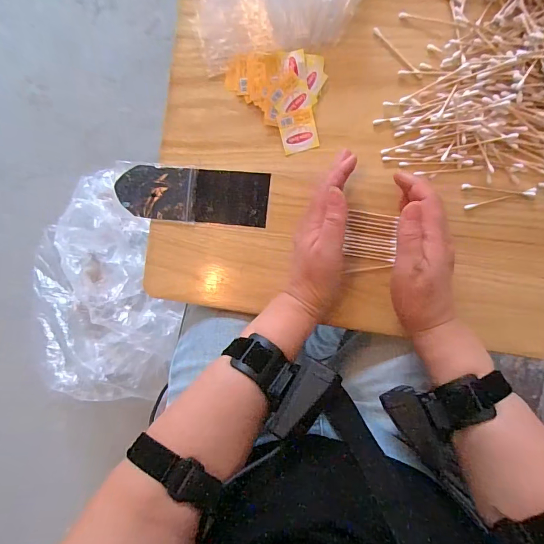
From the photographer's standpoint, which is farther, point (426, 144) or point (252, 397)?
point (426, 144)

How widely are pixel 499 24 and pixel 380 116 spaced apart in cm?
13.8

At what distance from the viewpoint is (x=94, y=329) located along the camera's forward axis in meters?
0.839

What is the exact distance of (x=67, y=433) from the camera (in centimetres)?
96.7

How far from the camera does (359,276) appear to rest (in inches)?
15.85

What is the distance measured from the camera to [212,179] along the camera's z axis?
419 millimetres

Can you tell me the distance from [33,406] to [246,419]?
856 mm

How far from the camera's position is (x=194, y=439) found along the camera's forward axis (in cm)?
28.0

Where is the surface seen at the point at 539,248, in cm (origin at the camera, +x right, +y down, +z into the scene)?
(27.9, -2.5, 38.0)

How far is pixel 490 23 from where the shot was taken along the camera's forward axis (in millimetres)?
366

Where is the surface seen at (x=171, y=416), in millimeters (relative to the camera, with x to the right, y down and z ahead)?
(-80, 115, 289)

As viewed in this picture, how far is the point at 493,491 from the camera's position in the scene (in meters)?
0.281

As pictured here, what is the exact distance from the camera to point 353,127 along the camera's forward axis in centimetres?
39.8

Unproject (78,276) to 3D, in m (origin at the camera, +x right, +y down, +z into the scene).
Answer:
(-0.399, 0.009, 0.752)

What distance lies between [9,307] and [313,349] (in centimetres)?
77.3

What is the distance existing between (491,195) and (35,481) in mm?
1117

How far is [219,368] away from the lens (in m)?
0.312

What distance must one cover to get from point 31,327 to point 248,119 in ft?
2.907

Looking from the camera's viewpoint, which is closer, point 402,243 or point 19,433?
point 402,243

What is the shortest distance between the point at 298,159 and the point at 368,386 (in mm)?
269

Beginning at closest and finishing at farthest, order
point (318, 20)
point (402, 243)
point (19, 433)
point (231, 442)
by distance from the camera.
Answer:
1. point (231, 442)
2. point (402, 243)
3. point (318, 20)
4. point (19, 433)

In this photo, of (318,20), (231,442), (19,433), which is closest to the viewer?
(231,442)

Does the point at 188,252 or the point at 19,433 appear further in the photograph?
the point at 19,433
